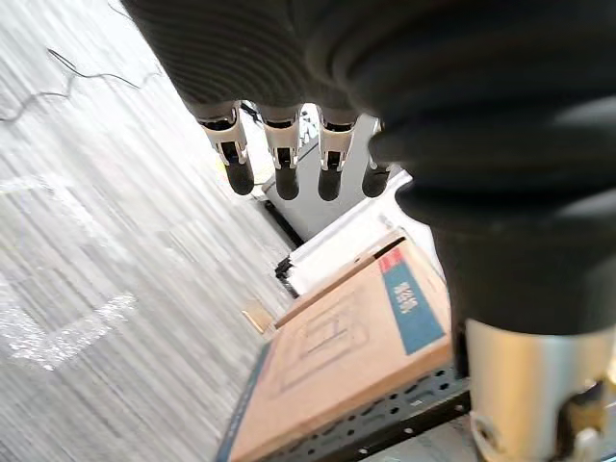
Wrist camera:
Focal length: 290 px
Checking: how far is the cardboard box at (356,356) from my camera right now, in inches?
Measured from the camera, the cardboard box at (356,356) is 22.9 inches away.
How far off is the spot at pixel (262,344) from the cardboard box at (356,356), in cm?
The vector from the cardboard box at (356,356) to the spot at pixel (262,344) has a length of 54.9 centimeters.
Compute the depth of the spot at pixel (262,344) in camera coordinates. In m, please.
Looking through the camera, the spot at pixel (262,344) is about 1.038 meters away.
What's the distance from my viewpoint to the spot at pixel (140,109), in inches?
Seen from the camera, the spot at pixel (140,109) lies at a depth of 49.6 inches.
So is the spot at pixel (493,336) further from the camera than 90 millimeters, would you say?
No.
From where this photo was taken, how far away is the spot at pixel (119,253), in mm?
The spot at pixel (119,253) is at a depth of 793 millimeters.
